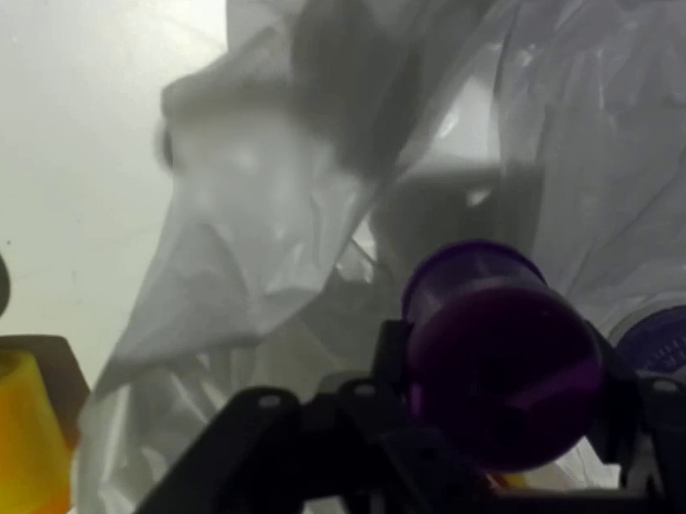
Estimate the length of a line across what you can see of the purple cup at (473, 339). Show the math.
Real size ≈ 6.5 cm
Edge pixels: (413, 275), (573, 446)
Apparent size = √((573 − 413)² + (446 − 275)²) = 234 px
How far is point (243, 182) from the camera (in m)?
0.120
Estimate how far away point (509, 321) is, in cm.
13.3
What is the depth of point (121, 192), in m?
0.197
